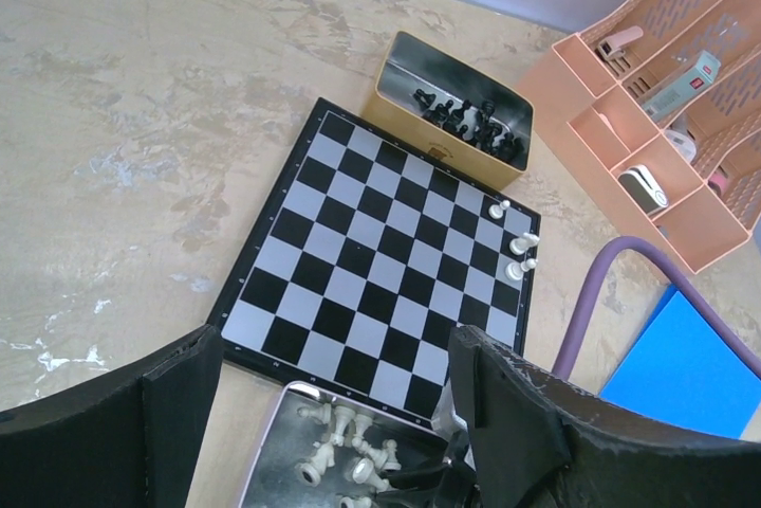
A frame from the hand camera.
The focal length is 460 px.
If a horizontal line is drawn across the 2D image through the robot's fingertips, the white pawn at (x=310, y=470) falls below it.
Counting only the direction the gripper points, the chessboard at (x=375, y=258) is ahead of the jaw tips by 20.2 cm.
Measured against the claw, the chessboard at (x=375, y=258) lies right.
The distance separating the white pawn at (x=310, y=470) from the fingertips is 22.8 cm.
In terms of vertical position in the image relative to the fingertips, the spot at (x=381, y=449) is further down.
